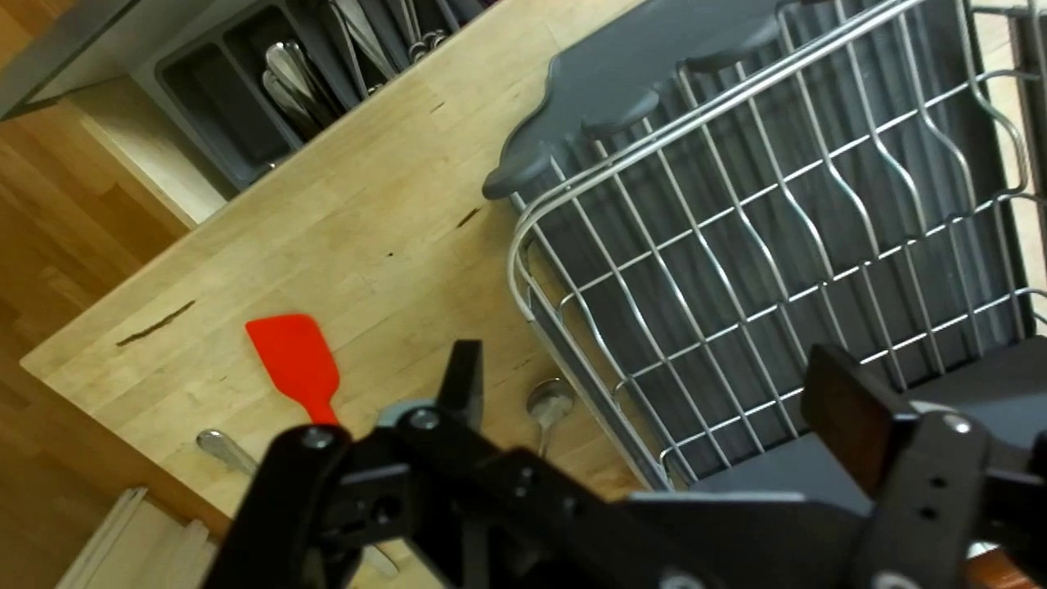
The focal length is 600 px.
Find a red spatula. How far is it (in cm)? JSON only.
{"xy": [292, 348], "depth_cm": 49.2}
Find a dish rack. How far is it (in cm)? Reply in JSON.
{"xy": [769, 209], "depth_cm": 40.2}
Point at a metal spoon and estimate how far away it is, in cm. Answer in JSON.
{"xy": [550, 399], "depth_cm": 51.7}
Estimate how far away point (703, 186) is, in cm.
39.2
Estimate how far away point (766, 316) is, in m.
0.447
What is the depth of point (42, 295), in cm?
147.2
